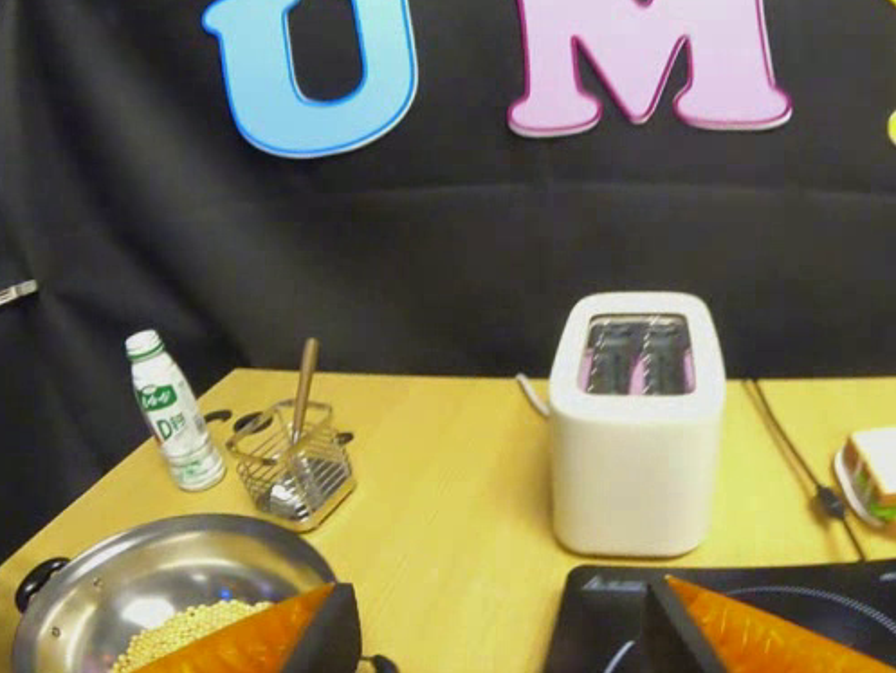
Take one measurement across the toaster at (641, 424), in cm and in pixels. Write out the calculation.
Actual span ≈ 11.8 cm
Edge pixels: (550, 424), (722, 424)
Span in the image = 722 − 550 = 172 px
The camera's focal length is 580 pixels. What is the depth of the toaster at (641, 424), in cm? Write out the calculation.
Depth = focal length × actual span / span in the image = 580 × 11.8 / 172 = 39.8 cm
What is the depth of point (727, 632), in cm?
10.5
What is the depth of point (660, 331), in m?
0.506
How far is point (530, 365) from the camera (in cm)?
86.8
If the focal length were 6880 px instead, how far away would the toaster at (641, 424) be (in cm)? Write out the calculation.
Depth = focal length × actual span / span in the image = 6880 × 11.8 / 172 = 472.0 cm
